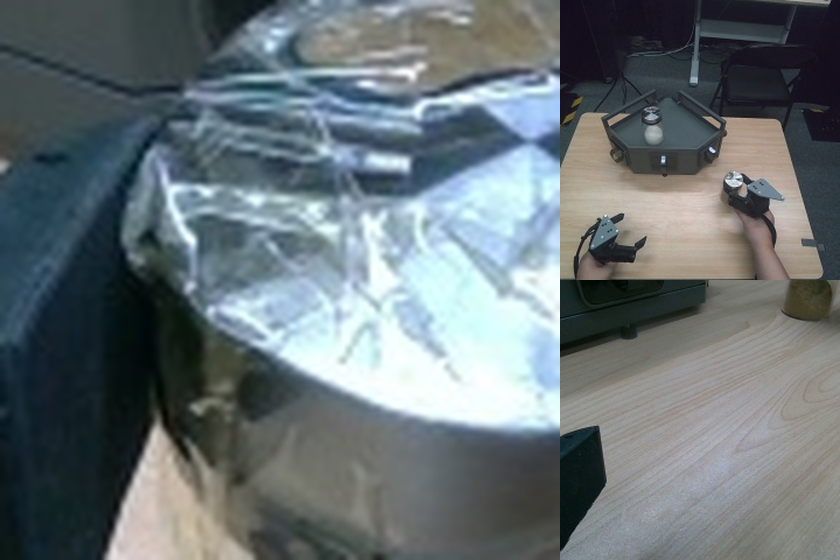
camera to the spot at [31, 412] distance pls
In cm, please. Around 7.4 cm.
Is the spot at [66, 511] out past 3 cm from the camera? yes
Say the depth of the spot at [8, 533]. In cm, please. It's roughly 7.5 cm from the lens.
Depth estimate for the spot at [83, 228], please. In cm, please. 8.3 cm from the camera.
